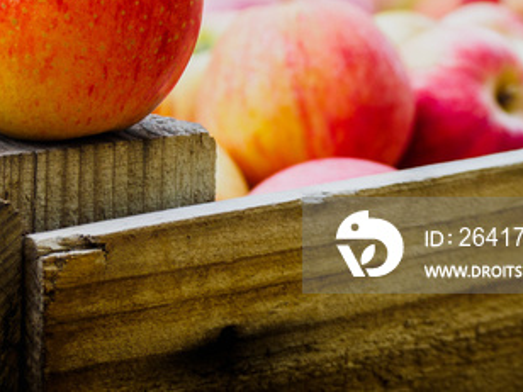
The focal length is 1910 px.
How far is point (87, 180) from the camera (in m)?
0.53
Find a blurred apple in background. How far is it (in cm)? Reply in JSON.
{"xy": [306, 89], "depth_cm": 69.0}
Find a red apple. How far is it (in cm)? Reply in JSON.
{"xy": [58, 4], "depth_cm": 52.5}
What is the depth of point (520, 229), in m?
0.58
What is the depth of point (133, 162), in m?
0.54
